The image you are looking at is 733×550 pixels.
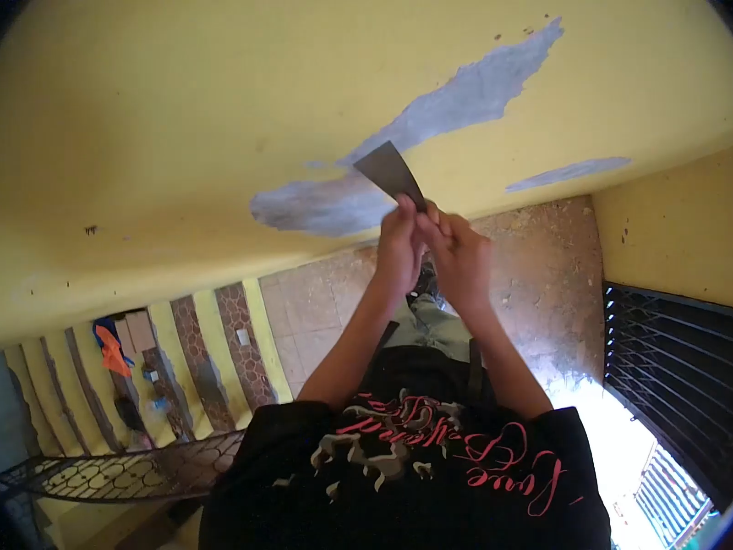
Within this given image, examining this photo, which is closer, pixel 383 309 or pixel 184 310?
pixel 383 309

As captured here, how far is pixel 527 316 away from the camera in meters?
1.697

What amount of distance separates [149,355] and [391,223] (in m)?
2.115

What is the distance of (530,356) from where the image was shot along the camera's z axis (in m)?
1.652

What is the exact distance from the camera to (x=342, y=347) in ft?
1.195

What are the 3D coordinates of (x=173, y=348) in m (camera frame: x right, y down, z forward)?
(-1.398, 0.534, 1.634)

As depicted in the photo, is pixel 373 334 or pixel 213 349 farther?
pixel 213 349

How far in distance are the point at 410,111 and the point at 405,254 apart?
0.160 m

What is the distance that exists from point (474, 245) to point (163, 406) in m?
2.307

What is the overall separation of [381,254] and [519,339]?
5.789 ft

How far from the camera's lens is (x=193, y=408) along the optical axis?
1675 mm

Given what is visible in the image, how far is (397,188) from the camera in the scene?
29.6cm

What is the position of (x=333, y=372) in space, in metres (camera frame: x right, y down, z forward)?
(-0.045, 0.134, 0.372)

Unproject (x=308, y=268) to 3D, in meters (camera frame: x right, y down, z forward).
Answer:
(-0.414, -0.045, 1.989)

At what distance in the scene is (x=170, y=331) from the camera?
1.632 meters

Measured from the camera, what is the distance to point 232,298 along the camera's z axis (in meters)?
1.889

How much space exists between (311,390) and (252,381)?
1815mm

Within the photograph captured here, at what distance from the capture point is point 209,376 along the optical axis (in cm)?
173.9

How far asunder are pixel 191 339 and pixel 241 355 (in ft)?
1.346

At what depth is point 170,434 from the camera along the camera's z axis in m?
1.534
